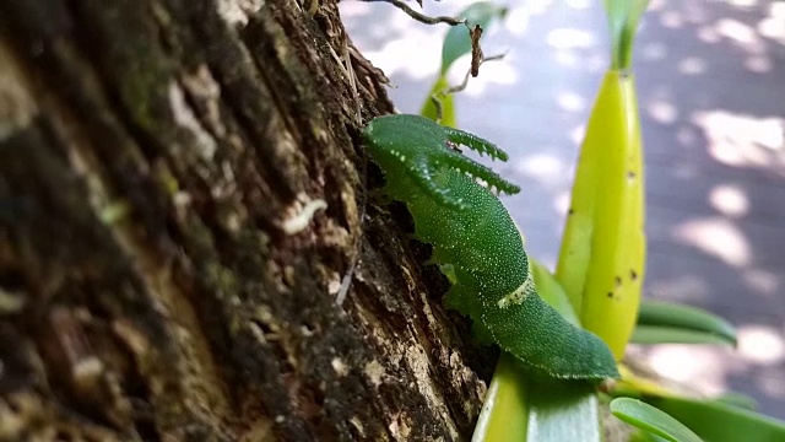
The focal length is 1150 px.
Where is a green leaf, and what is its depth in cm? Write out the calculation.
Position in the image: (678, 321)
Edge pixels: (638, 319), (735, 332)
Apparent size = sqrt((735 - 638)^2 + (332 - 319)^2) = 98 px
True size: about 1.8 cm
Depth = focal length * true size / apparent size = 1150 * 1.8 / 98 = 21.1 cm
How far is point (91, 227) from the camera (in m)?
0.111
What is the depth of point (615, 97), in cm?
18.5
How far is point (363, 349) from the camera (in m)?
0.135
